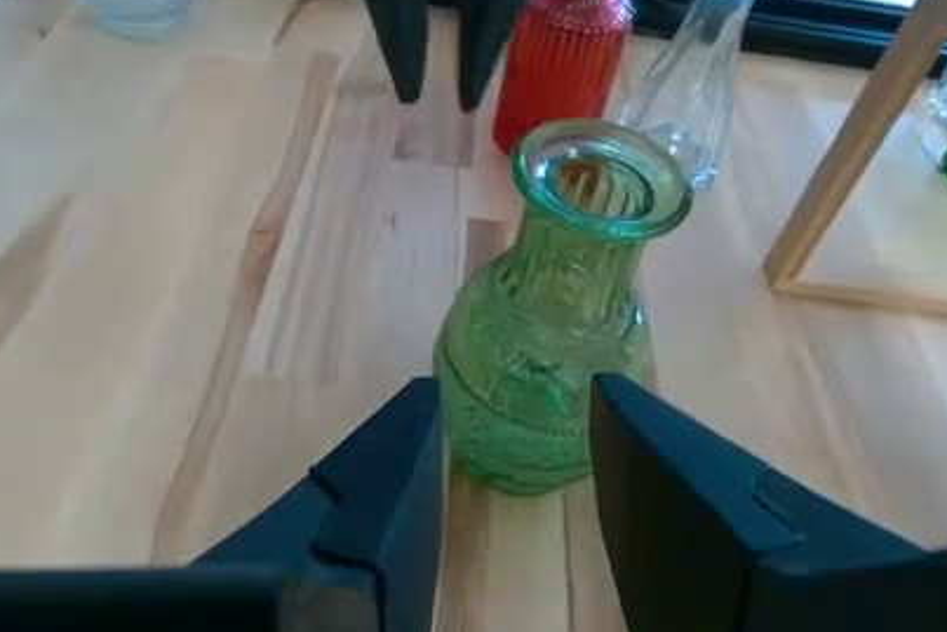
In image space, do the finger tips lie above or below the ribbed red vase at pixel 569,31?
In the photo, the finger tips are below the ribbed red vase at pixel 569,31.
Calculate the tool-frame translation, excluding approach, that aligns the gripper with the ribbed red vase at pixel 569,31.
The sideways and vertical offset from the gripper's axis to the ribbed red vase at pixel 569,31 is 4.9 cm right and 3.8 cm up.
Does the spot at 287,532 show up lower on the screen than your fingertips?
Yes.
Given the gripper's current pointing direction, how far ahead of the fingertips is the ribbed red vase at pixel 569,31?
Ignoring sideways offset, the ribbed red vase at pixel 569,31 is ahead of the fingertips along the gripper's pointing direction by 29.8 cm.
